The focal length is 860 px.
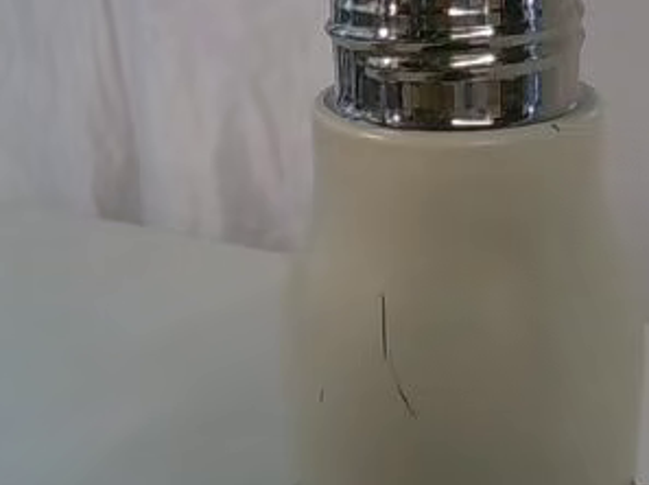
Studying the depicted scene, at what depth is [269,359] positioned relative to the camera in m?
0.47

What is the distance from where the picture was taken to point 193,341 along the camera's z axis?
49.2 cm

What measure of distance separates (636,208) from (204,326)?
262 mm

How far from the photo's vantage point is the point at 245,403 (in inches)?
16.95

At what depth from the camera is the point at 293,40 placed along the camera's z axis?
596mm

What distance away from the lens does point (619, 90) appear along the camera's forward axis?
0.47 m

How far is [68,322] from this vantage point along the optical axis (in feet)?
1.72

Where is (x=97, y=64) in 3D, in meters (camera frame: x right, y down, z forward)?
(-0.177, -0.141, 0.703)

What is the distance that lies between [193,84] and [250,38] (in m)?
0.07

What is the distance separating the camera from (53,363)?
1.584 ft

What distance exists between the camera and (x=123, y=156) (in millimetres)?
729

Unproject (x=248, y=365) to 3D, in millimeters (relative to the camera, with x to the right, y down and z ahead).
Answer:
(-39, 65, 461)

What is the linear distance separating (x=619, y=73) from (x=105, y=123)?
42.5cm

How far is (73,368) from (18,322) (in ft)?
0.24

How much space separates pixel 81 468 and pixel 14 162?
1.546ft

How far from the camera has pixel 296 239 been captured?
66.1 centimetres

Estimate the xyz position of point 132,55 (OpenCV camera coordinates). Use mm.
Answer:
(-145, -143, 680)

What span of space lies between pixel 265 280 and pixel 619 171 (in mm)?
229
